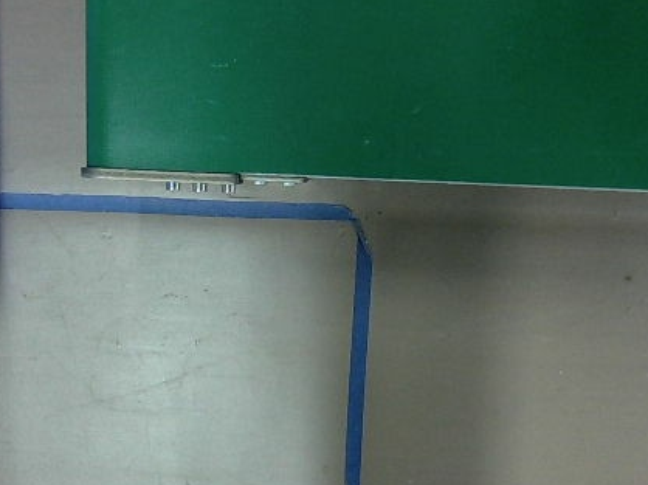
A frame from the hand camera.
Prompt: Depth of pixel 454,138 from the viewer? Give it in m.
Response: 0.362 metres

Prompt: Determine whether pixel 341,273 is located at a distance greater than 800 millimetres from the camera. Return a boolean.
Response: False

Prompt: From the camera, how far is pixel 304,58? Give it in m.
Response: 0.357 metres

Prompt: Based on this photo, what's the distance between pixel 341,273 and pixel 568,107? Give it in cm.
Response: 15.8 centimetres

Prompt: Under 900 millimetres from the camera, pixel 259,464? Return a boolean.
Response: True

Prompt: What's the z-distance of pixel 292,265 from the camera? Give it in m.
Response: 0.439 metres

